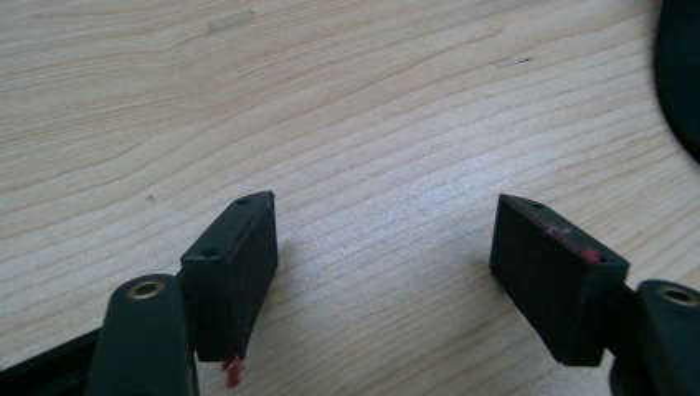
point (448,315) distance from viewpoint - 10.1 centimeters
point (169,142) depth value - 13.0 centimeters
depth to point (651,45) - 15.7 centimeters
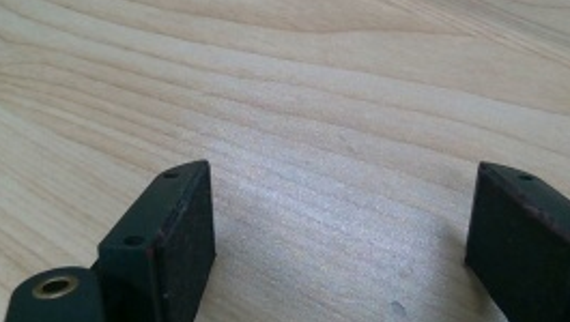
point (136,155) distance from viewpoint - 12.2 centimeters
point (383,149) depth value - 12.1 centimeters
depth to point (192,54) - 14.0 centimeters
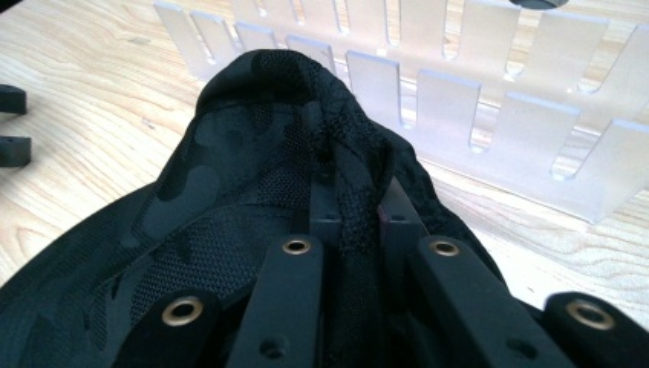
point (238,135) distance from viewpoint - 14.6 centimeters
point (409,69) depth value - 23.1 centimeters
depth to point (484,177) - 18.6 centimeters
